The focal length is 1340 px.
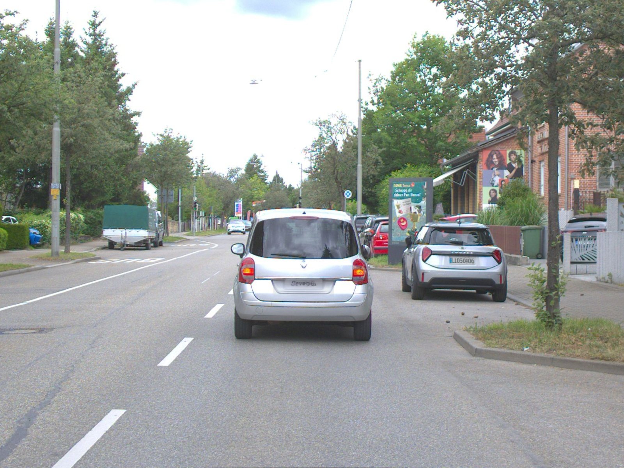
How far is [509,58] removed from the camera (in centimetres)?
1506

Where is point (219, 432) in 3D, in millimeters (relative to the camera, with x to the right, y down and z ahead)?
(-653, 1398, 9481)

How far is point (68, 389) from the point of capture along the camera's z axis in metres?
11.9

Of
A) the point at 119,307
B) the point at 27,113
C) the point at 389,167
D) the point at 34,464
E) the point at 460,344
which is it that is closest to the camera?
the point at 34,464

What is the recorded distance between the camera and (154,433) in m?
9.50

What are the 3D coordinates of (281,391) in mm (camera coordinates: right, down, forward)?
(-270, 1374, 11735)

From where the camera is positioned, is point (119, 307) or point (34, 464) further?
point (119, 307)

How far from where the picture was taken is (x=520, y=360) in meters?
14.0

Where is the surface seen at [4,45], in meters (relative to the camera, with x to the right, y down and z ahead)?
(-6.96, -4.22, 30.12)

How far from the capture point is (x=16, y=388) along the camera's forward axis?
1189cm

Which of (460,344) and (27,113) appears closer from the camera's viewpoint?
(460,344)

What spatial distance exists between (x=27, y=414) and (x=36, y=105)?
26298mm

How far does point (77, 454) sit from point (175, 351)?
629 cm

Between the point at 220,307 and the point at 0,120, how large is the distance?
12.4m

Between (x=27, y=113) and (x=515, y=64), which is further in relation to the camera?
(x=27, y=113)

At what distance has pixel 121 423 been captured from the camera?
9.93 m

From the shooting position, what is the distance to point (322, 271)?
49.6 ft

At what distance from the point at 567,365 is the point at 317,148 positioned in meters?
65.8

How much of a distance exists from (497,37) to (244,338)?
15.7 ft

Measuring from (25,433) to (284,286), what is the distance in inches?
233

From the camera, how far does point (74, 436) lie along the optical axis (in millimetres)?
9328

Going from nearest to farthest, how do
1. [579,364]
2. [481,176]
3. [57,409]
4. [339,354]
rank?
[57,409], [579,364], [339,354], [481,176]

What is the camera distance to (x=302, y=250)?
15122 millimetres
